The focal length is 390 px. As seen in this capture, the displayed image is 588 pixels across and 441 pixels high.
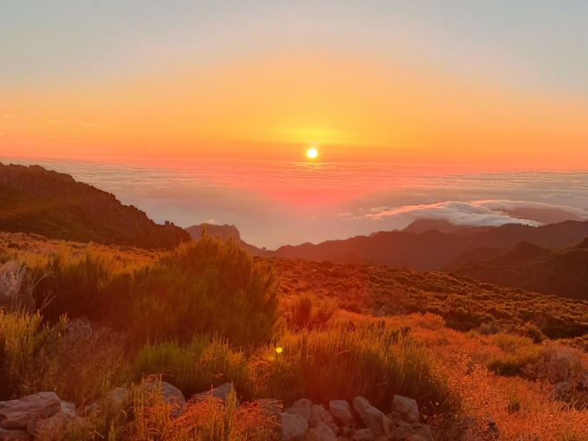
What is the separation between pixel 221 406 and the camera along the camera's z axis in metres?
3.66

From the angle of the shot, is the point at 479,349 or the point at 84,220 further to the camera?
the point at 84,220

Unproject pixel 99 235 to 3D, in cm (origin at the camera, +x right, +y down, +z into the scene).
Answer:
(-3403, 268, 6732)

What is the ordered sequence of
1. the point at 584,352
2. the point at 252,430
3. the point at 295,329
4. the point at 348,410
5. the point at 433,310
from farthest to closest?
the point at 433,310 → the point at 584,352 → the point at 295,329 → the point at 348,410 → the point at 252,430

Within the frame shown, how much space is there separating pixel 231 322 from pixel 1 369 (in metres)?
3.63

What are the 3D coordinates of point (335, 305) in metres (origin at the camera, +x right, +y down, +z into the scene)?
(1.47, 3.03, 13.75)

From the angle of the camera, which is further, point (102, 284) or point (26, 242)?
point (26, 242)

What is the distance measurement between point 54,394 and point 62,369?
144cm

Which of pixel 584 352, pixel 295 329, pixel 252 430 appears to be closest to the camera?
pixel 252 430

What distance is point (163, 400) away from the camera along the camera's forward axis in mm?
3803

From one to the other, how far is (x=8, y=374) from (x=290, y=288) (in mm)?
18497

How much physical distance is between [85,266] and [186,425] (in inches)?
251

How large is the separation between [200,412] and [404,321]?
43.9 ft

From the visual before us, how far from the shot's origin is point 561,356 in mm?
9959

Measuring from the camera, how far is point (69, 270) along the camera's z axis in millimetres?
8404

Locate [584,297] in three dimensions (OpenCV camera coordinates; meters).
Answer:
(47.65, 12.66, 63.31)

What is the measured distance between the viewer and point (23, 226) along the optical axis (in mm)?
50815

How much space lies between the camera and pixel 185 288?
838cm

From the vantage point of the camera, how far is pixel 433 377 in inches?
228

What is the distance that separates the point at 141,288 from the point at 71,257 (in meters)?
3.03

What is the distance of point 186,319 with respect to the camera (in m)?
7.34

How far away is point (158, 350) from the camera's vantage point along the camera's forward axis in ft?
17.0

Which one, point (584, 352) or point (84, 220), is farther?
point (84, 220)
